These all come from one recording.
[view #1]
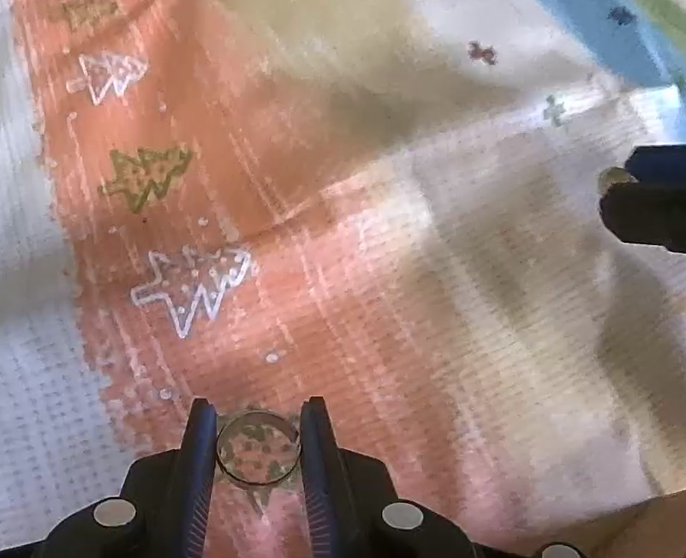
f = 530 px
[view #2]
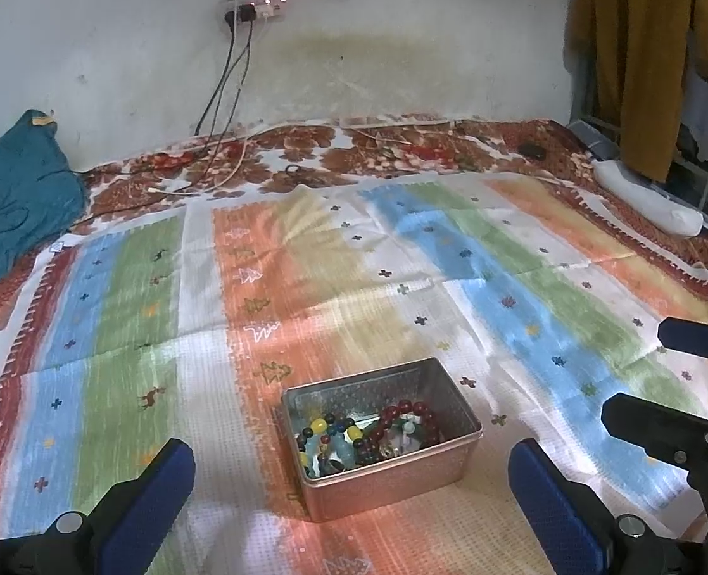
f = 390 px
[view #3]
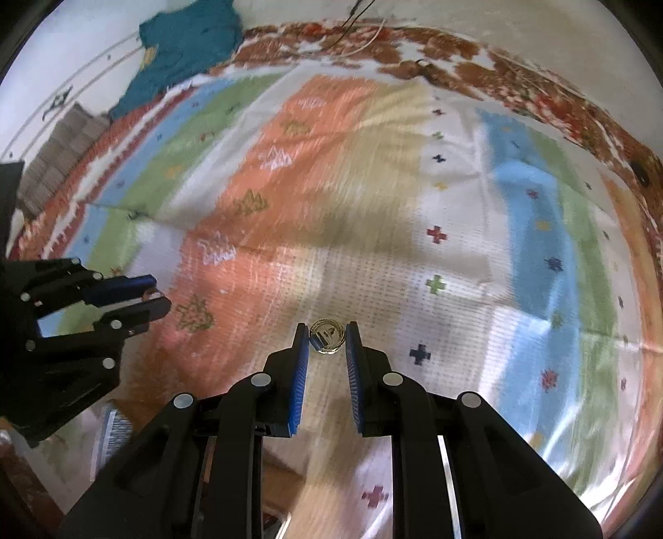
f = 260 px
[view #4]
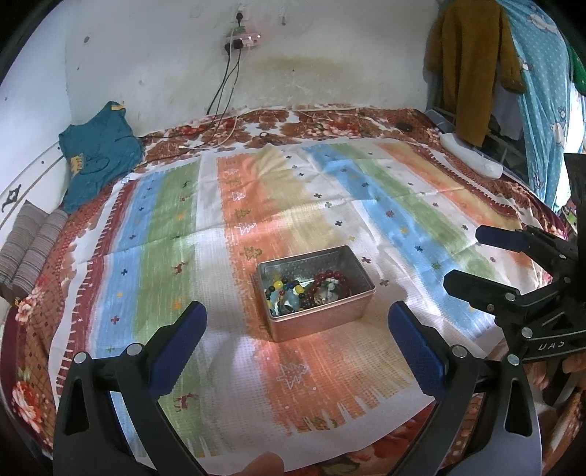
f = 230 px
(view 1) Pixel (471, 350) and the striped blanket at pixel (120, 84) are 200 millimeters apart.
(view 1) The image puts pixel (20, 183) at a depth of 197 millimeters.
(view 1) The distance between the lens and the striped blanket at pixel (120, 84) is 229 millimeters.
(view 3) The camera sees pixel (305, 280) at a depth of 206 millimeters.
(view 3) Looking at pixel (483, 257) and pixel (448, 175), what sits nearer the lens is pixel (483, 257).
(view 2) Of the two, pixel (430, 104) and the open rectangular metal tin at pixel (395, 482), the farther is pixel (430, 104).
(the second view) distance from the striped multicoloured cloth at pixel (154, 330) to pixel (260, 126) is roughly 798 millimeters
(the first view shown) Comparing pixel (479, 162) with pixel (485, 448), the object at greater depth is pixel (479, 162).
